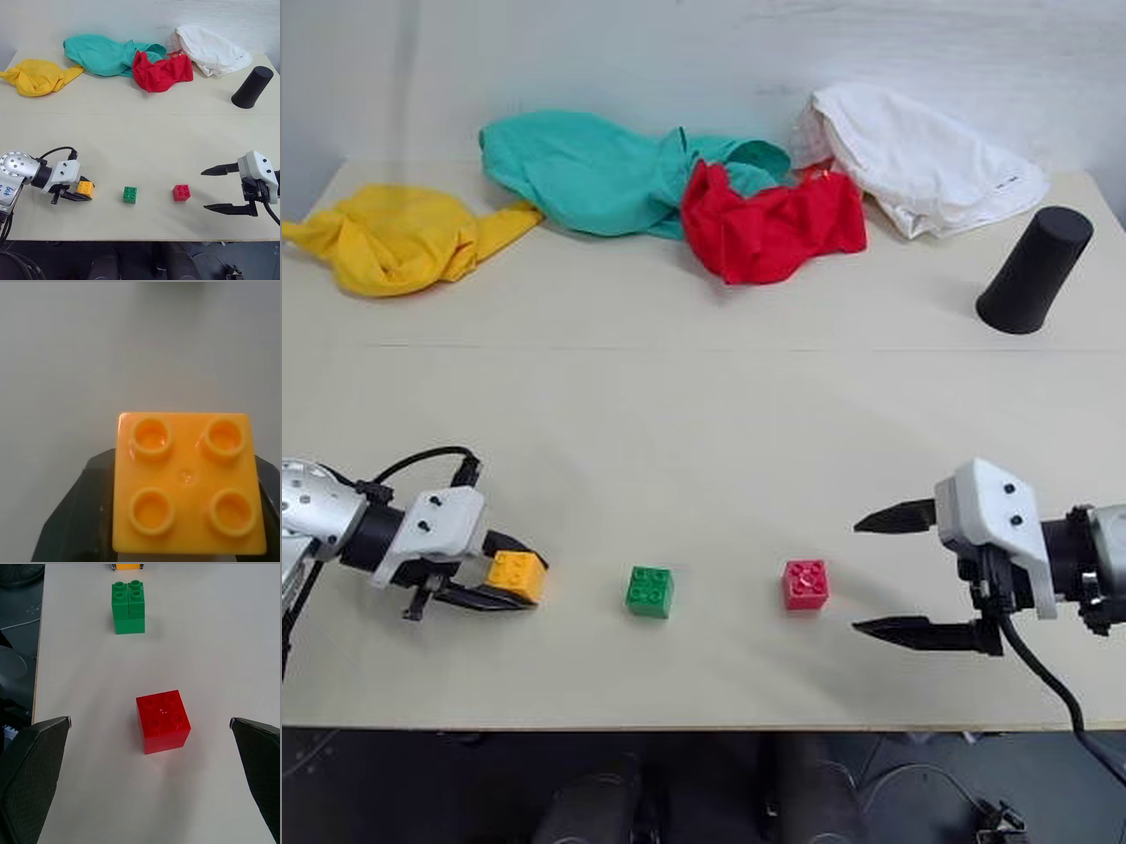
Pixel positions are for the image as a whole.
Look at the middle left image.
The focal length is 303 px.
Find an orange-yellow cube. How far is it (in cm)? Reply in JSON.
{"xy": [186, 481], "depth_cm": 7.0}
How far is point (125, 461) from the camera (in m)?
0.07
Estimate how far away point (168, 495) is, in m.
0.07
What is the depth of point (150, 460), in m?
0.07
